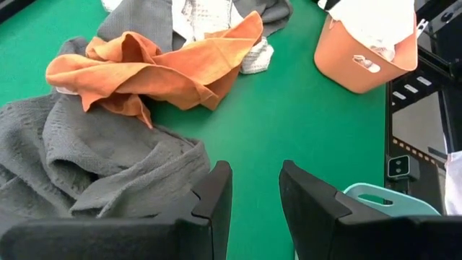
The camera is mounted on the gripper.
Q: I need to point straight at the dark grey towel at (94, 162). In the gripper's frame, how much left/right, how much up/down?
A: Left: 15.5 cm and down: 5.8 cm.
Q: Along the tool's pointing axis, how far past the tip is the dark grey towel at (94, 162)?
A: 12.0 cm.
